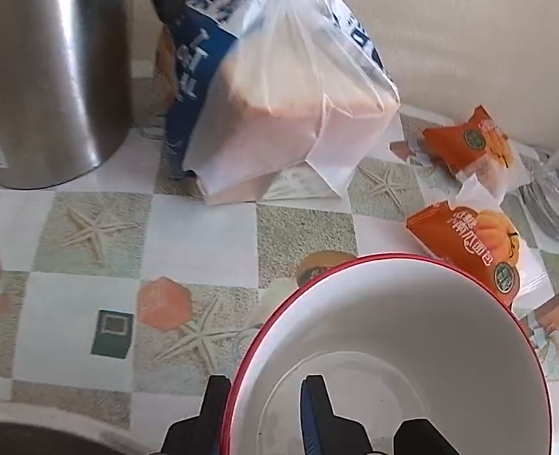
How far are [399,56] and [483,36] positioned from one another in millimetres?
86

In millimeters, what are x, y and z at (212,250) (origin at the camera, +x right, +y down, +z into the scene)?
(-39, 13, 232)

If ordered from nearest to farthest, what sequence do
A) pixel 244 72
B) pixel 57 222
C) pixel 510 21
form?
pixel 244 72 → pixel 57 222 → pixel 510 21

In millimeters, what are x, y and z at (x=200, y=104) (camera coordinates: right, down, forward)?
(-37, -59, 183)

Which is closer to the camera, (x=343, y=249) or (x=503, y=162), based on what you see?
(x=343, y=249)

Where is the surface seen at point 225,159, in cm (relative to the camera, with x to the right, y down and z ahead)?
(-2.6, -3.4, 19.6)

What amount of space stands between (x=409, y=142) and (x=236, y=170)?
19.8 centimetres

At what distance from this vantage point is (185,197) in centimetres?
24.9

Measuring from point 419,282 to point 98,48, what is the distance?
7.65 inches

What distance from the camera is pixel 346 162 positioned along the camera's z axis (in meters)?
0.228

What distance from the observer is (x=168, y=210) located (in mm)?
241

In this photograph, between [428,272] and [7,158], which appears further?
[7,158]

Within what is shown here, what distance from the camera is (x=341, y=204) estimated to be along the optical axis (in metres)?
0.278

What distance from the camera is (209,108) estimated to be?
0.593ft

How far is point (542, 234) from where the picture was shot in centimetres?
33.5

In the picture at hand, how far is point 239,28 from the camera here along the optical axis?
0.542 feet

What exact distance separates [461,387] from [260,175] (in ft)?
0.486

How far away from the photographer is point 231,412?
0.089 meters

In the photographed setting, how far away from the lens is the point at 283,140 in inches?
7.42

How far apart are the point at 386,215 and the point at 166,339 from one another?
17.4 cm

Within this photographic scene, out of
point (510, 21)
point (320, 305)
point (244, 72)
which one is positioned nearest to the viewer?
point (320, 305)

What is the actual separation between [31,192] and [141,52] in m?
0.158

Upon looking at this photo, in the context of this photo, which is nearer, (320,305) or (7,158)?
(320,305)
